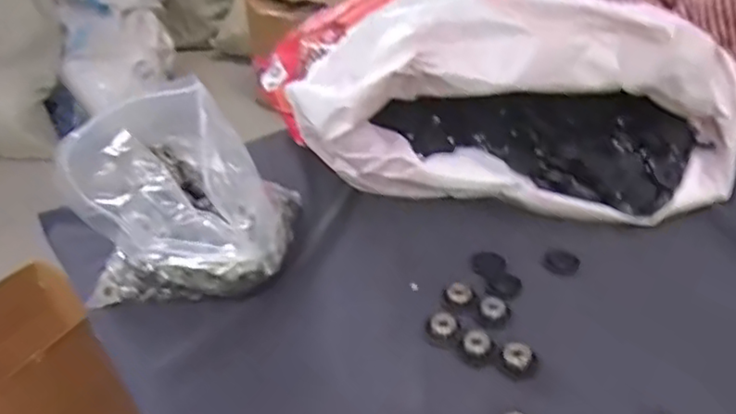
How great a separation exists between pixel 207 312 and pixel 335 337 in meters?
0.12

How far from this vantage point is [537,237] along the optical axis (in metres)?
0.67

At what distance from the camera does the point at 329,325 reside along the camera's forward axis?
1.830ft

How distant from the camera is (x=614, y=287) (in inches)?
23.24

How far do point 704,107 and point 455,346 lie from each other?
365mm

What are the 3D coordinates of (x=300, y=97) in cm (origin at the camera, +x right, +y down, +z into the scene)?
(-7.1, -11.5, 68.7)

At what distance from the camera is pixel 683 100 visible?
662 millimetres

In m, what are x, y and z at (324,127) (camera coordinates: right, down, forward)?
(-0.042, -0.078, 0.643)

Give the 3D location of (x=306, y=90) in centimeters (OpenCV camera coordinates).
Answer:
(-6.4, -12.1, 68.1)

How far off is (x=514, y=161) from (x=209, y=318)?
38.0 cm

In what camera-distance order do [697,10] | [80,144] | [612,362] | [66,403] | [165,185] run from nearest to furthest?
[612,362]
[80,144]
[165,185]
[697,10]
[66,403]

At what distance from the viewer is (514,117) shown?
75.4cm

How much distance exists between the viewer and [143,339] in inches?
22.75

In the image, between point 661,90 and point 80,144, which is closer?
point 80,144

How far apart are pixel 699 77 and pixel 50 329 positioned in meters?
1.10

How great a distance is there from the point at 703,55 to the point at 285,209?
43.9cm

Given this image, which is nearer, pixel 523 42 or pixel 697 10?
pixel 523 42

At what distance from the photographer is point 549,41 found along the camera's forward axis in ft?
2.05

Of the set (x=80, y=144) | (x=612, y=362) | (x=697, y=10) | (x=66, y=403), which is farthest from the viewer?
(x=66, y=403)

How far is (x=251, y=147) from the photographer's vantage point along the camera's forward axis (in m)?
0.85

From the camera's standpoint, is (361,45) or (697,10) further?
(697,10)

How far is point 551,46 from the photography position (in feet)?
2.06

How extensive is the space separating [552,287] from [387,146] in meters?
0.22
